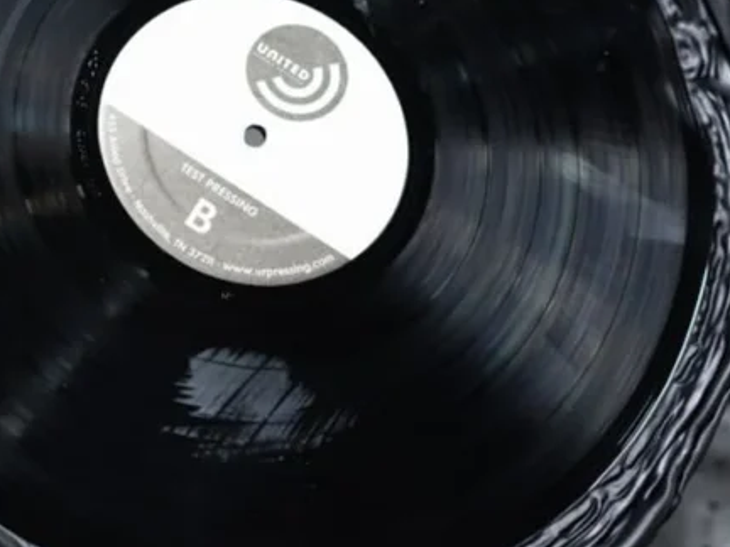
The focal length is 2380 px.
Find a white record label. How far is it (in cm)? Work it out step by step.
Position in the image: (254, 137)
Opposite edges: (115, 61), (392, 213)
Size in pixels = √((392 − 115)² + (213 − 61)²) = 316 px
Actual size ≈ 10.0 cm
Distance from the camera = focal length × actual size ÷ size in pixels = 2380 × 10.0 ÷ 316 = 75.3 cm
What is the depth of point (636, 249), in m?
0.731
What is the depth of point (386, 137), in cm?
75.4
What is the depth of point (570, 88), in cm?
74.4
